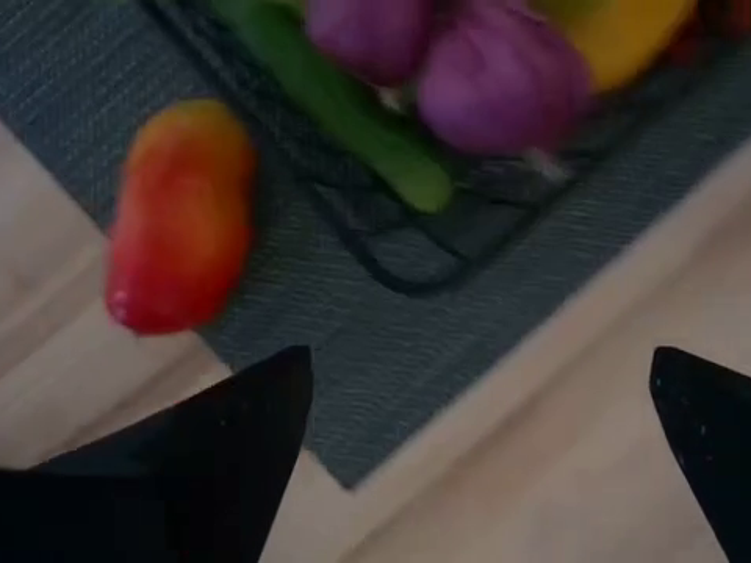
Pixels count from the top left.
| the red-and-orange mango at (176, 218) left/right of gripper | left |
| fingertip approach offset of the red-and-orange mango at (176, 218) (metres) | 0.135 |
